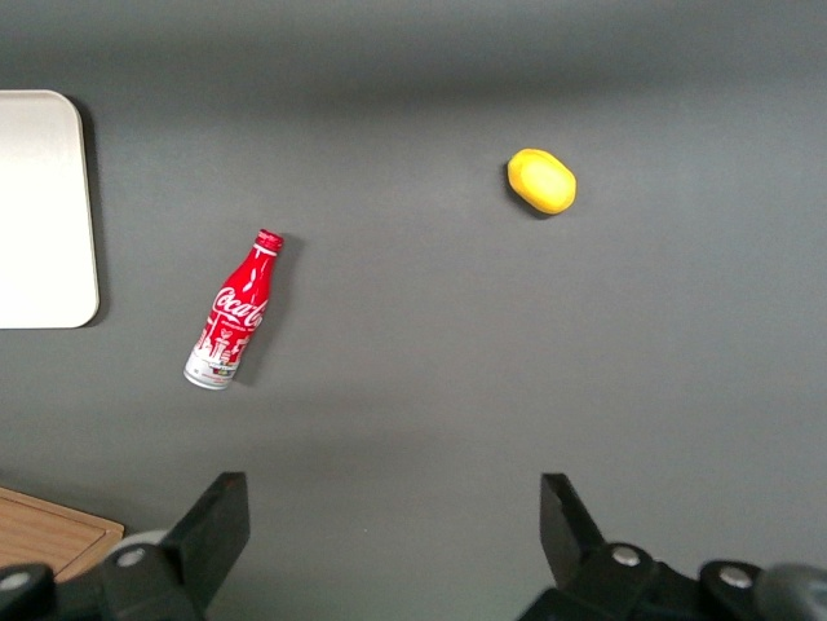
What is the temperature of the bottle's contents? The temperature of the contents cannot be determined from the photo.
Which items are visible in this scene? The scene contains a red and white Coca-Cola bottle, a yellow lemon-like object, a white rounded-corner object, part of a wooden object, and black gripper fingers on a grey surface.
Before I go further, how long is the red cola bottle seen at (x=237, y=315) (inches)? 7.5 in
I'd like to know the distance between the thing seen at (x=52, y=544) and the red cola bottle seen at (x=237, y=315). Report lengths in inches. 13.9 in
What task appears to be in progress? The open gripper is positioned over a surface with scattered objects, possibly in preparation for picking one up, although the exact task is unclear.
Grasp planning: width of the red cola bottle seen at (x=237, y=315) (inches)? 2.2 in
